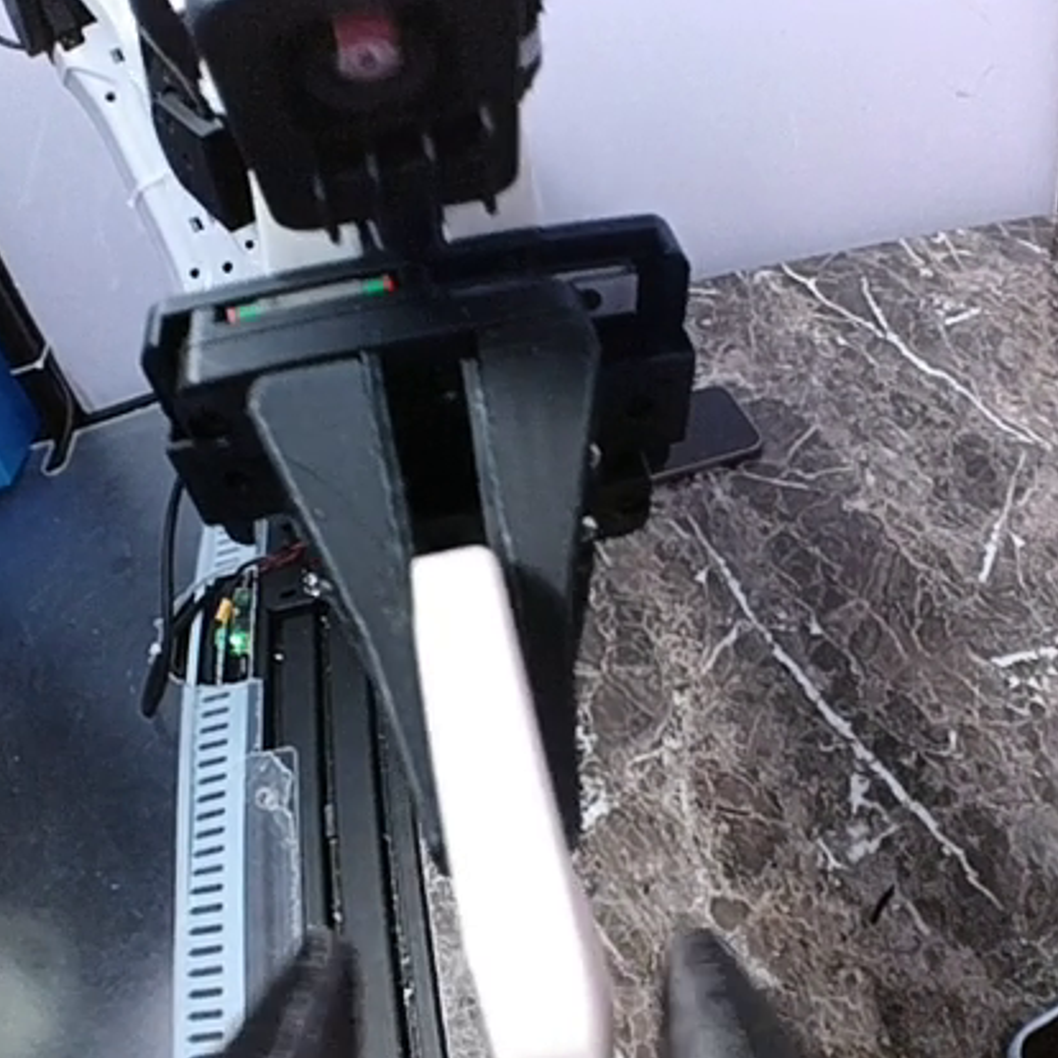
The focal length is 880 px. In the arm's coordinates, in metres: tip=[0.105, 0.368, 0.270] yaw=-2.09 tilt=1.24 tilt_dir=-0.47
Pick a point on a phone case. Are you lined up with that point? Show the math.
Phone case: pixel (1018, 1049)
Where the gripper would land, going straight down: (510, 973)
Gap right in the picture ≈ 0.157 m
Gap up in the picture ≈ 0.012 m (measured in the arm's xy plane; from this camera angle, the point appears below the landing spot)
Picture right, in the arm's axes = (cos(yaw), sin(yaw)) = (cos(-2.09), sin(-2.09)) = (-0.496, -0.868)
Picture up, in the arm's axes = (-sin(yaw), cos(yaw)) = (0.868, -0.496)
Move = gap right × picture right + gap up × picture up = 0.157 × (-0.496, -0.868) + 0.012 × (0.868, -0.496) = (-0.067, -0.142) m
Target = tip + move = (0.105, 0.368) + (-0.067, -0.142) = (0.038, 0.226) m
Distance to move = √((-0.067)² + (-0.142)²) = 0.157 m
Lined up (within 0.02 m)? 0.157 ≥ 0.02, so no
